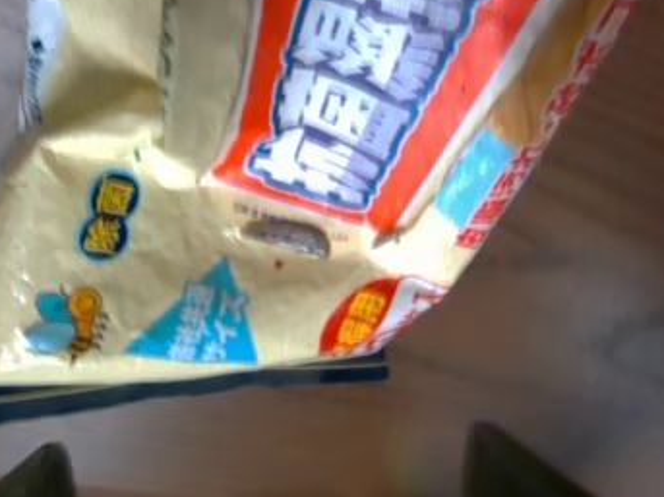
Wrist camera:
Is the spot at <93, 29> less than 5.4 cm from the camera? no
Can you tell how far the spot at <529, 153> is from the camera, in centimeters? about 12.8 cm
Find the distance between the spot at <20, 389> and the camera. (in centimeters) about 14.6 cm
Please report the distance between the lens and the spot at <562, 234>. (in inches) about 8.2 in
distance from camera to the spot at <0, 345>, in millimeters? about 137 mm
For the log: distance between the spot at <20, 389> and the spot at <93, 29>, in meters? about 0.089 m
